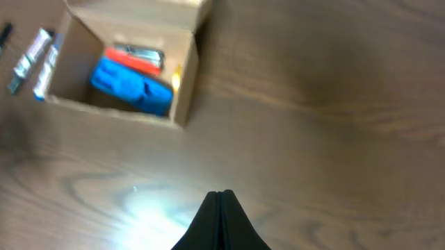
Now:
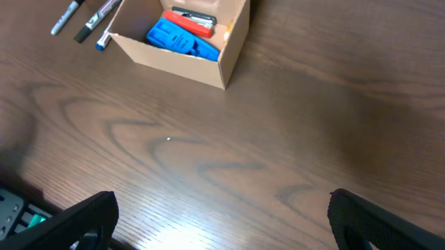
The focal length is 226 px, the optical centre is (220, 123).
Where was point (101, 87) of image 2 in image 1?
[51, 142]
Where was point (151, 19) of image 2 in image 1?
[92, 61]
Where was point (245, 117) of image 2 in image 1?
[208, 155]
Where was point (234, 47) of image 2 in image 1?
[186, 91]
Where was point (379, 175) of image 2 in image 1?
[333, 192]
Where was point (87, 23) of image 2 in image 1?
[16, 69]
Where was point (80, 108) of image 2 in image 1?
[31, 169]
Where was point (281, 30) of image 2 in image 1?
[232, 58]
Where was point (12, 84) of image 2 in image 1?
out of view
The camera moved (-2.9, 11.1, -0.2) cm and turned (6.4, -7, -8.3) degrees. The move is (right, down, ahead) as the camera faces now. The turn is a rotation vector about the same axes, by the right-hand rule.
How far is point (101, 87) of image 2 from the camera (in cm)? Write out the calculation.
Same point in image 1: (51, 142)
Lens distortion: small
Without the rotation = (51, 142) rotated by (-6.4, 7, 8.3) degrees = (87, 144)
Disparity in y = 144 - 87 = 57 px
Pixels from centre = 144 - 123 = 21 px
Depth = (focal length · move down - pixels from centre · move ahead) / disparity = (226 · 11.1 - 21 · (-0.2)) / 57 = (2508.6 - (-4.2)) / 57 = 2512.8 / 57 = 44.1 cm
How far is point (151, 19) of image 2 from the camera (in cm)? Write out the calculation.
Same point in image 1: (92, 61)
Lens distortion: small
Without the rotation = (92, 61) rotated by (-6.4, 7, 8.3) degrees = (136, 76)
Disparity in y = 76 - 19 = 57 px
Pixels from centre = 76 - 123 = -47 px
Depth = (focal length · move down - pixels from centre · move ahead) / disparity = (226 · 11.1 - (-47) · (-0.2)) / 57 = (2508.6 - 9.4) / 57 = 2499.2 / 57 = 43.8 cm
